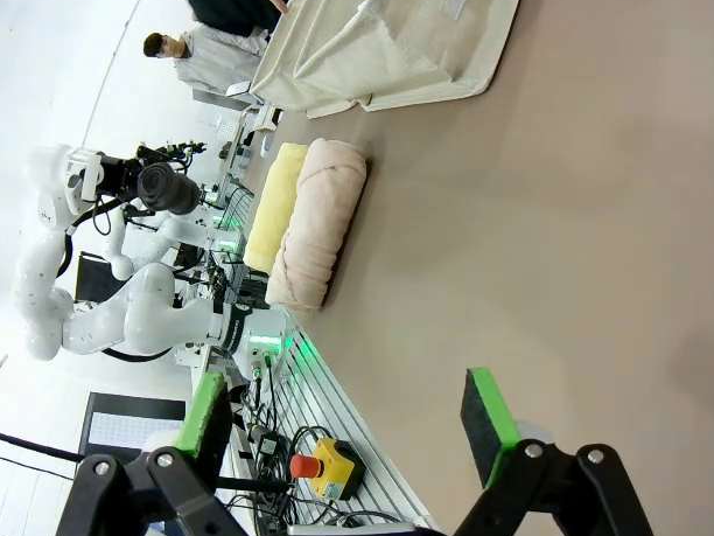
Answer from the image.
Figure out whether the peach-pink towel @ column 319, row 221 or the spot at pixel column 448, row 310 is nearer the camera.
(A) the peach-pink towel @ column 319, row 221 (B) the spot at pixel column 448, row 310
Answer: B
